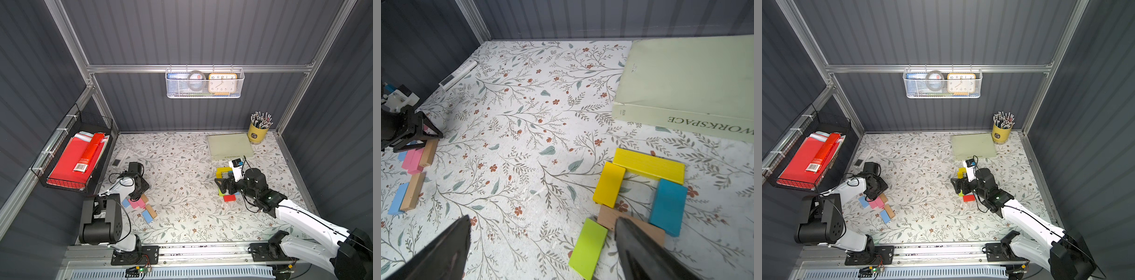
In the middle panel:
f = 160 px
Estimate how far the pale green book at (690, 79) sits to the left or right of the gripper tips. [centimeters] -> About 23.6 cm to the right.
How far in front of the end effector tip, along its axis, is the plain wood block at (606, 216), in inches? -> Approx. 3.3 in.
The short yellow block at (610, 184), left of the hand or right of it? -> For the short yellow block at (610, 184), it's right.
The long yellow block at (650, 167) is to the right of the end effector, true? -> yes
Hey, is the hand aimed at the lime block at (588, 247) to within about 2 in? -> no
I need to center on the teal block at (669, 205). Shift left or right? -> Right for the teal block at (669, 205).
